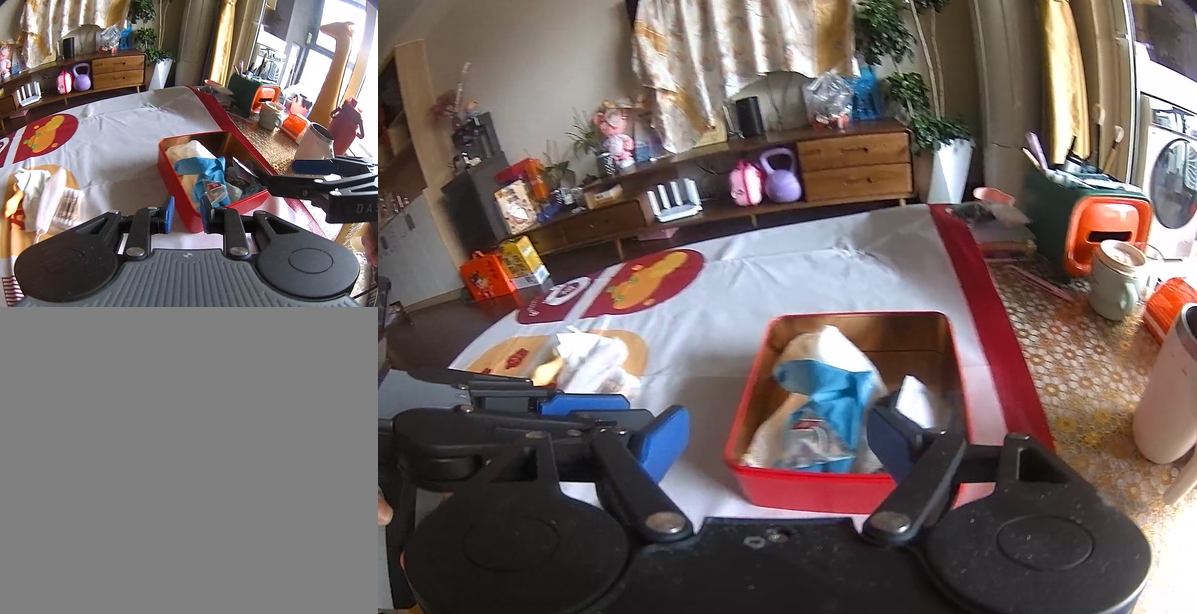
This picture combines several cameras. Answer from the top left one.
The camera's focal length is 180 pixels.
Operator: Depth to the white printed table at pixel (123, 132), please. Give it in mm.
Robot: About 457 millimeters
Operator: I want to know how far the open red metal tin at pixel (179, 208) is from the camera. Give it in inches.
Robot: About 11.4 inches
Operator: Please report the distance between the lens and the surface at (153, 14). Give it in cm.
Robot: About 125.6 centimeters
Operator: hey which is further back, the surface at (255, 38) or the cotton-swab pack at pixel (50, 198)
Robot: The surface at (255, 38)
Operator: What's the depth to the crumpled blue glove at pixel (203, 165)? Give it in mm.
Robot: About 318 millimeters
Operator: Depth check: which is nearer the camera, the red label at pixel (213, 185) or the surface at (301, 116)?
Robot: The red label at pixel (213, 185)
